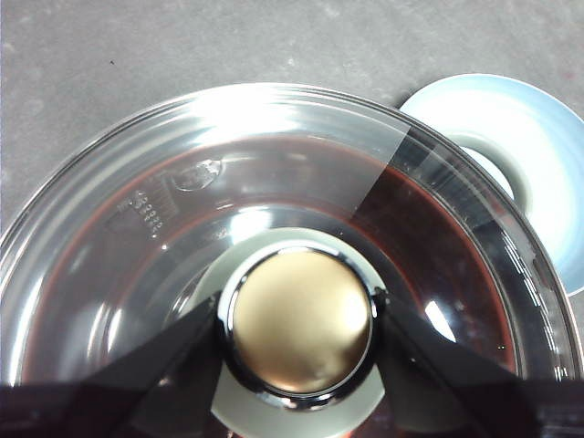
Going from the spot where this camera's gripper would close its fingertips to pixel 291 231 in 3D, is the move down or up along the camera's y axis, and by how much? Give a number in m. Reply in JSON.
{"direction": "up", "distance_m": 0.023}

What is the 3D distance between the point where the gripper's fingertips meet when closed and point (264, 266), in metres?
0.029

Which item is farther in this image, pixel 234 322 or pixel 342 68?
pixel 342 68

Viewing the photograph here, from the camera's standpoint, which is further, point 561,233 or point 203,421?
point 561,233

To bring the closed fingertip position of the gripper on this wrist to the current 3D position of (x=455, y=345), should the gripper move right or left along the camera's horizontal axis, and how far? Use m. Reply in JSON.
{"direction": "right", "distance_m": 0.035}

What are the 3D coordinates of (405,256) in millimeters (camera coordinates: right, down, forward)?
(57, 20, 223)

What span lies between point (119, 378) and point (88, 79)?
0.357 m

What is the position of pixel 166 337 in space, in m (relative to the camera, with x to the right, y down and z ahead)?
(-0.031, 0.028, 0.098)

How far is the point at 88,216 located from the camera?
19.0 cm

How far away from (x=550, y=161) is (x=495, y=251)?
0.759ft

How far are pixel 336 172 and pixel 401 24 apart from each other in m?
0.281

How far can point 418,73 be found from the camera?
40.2 cm

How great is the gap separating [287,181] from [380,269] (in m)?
0.070

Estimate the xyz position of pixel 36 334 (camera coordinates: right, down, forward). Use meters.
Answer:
(-0.113, 0.050, 0.179)

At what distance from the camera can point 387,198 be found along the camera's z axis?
21.9cm

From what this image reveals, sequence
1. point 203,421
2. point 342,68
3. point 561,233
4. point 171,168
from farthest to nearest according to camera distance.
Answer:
point 342,68
point 561,233
point 171,168
point 203,421

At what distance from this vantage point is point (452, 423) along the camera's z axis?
75 mm

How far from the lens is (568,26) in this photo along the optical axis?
1.450ft

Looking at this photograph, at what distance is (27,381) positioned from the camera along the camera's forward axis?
0.563ft

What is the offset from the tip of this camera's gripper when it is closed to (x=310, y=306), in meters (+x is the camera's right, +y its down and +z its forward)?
(0.003, -0.004, -0.026)

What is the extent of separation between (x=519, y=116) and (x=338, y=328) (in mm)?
363

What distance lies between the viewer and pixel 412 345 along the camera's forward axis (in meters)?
0.093

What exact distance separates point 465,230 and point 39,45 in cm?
39.5

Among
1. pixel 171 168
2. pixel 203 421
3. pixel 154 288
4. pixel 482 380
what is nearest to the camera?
pixel 482 380

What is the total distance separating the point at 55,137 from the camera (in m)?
0.343

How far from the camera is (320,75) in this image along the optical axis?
0.390 metres
